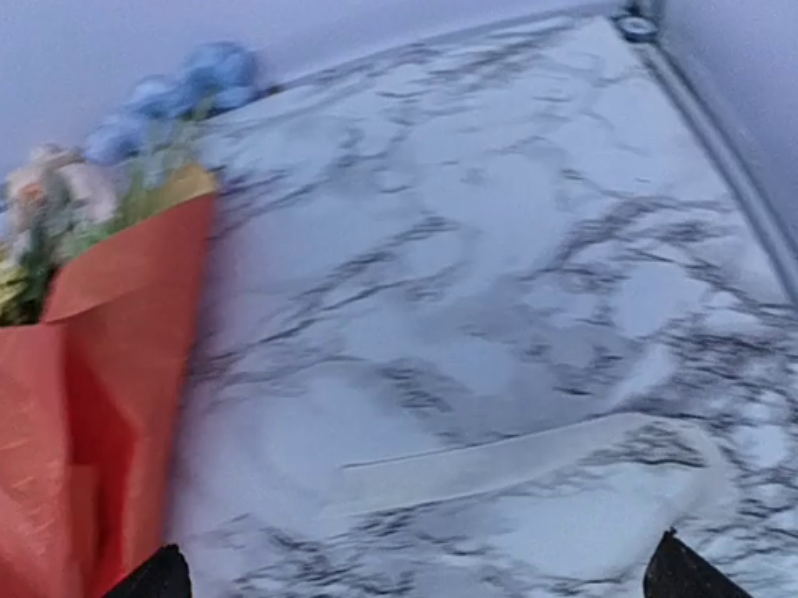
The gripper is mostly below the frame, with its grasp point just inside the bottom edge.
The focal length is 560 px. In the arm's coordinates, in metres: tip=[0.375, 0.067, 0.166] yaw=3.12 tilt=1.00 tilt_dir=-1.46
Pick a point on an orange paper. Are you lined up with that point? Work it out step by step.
Orange paper: pixel (62, 403)
Going straight down, the gripper lands at: (490, 590)
Offset right in the image ≈ -0.208 m
Offset up in the image ≈ 0.080 m
Image right, in the arm's axes = (cos(yaw), sin(yaw)) = (cos(3.12), sin(3.12)) = (-1.000, 0.022)
Image up, in the arm's axes = (-sin(yaw), cos(yaw)) = (-0.022, -1.000)
Move = offset right * image right + offset up * image up = -0.208 * (-1.000, 0.022) + 0.080 * (-0.022, -1.000) = (0.206, -0.085) m
Goal = tip + move = (0.375, 0.067) + (0.206, -0.085) = (0.581, -0.018) m
Length of the move = sqrt(0.206^2 + (-0.085)^2) = 0.223 m
Lined up (within 0.02 m)? 0.223 >= 0.02, so no
